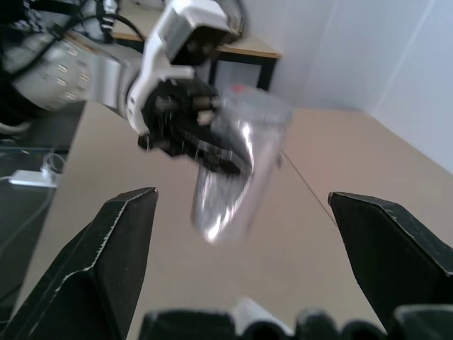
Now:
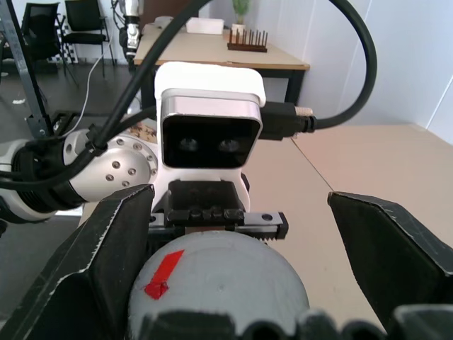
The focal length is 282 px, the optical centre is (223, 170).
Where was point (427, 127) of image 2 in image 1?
[373, 115]
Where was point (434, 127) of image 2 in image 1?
[379, 115]
